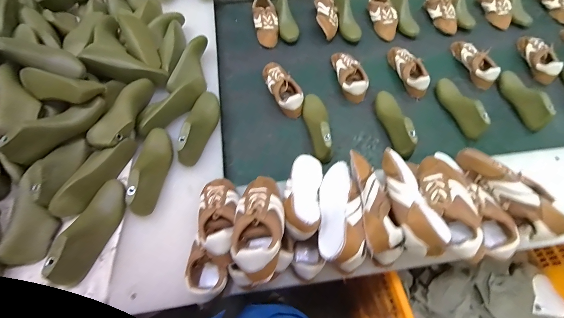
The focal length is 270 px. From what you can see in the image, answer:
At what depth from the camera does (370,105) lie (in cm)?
88.9

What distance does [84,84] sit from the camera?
657 mm

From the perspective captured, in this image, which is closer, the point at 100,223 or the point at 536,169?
the point at 100,223

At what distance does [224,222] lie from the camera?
0.56 meters

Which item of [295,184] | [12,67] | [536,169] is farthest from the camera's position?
[536,169]

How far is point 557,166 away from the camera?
2.464 ft

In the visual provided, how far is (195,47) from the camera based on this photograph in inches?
32.96

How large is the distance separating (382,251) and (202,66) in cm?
72.3

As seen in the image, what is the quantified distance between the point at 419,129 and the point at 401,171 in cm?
36.4

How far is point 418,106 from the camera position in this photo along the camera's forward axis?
889 millimetres

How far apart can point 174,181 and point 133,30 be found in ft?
1.62

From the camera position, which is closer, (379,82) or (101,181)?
(101,181)

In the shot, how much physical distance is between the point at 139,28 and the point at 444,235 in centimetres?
94.4

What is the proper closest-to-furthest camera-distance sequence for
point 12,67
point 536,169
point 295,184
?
1. point 295,184
2. point 12,67
3. point 536,169

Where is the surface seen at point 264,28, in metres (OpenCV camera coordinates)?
(-0.065, -0.479, 1.006)

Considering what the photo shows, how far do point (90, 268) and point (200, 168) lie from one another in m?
0.31

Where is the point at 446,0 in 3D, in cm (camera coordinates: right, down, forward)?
(65.0, -62.3, 107.8)

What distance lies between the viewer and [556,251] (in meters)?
0.84

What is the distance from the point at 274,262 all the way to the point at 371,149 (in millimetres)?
477

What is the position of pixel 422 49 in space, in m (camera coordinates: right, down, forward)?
(0.543, -0.425, 1.056)

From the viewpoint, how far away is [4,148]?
22.80 inches

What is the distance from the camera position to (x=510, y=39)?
3.527 ft

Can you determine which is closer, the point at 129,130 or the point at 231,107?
the point at 129,130
